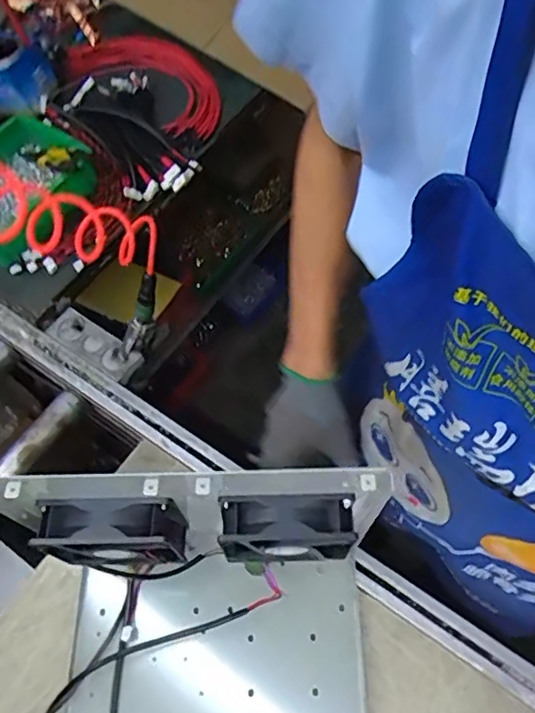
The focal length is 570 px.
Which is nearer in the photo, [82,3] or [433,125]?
[433,125]

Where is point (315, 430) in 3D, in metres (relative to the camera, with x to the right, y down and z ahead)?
(0.052, 0.081, 0.625)

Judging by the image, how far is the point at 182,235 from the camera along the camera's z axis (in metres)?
1.330

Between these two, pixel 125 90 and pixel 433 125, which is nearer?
pixel 433 125

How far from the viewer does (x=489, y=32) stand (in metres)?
0.237

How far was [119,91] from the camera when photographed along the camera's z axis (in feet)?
3.446

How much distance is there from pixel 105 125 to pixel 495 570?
0.930 metres

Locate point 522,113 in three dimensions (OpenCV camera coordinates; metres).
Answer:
(0.104, -0.100, 0.233)

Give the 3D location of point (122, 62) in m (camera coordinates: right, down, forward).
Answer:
(-0.277, -0.561, 1.088)

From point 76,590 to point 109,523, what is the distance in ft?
0.850

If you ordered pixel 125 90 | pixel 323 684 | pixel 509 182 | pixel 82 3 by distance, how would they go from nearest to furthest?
pixel 509 182 < pixel 323 684 < pixel 125 90 < pixel 82 3

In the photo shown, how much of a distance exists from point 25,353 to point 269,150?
806 mm

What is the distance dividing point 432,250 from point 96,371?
0.603 m

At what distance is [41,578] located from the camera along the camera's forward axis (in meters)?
0.695

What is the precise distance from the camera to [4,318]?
0.870m

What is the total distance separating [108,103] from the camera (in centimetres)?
104.0

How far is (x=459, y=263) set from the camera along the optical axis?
328mm

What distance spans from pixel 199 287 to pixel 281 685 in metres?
0.863

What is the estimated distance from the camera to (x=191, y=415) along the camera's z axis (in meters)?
1.618

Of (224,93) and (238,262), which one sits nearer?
(224,93)

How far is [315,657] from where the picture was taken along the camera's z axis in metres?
0.643

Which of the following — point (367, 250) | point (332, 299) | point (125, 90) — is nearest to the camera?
point (367, 250)

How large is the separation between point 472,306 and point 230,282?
1.085 meters
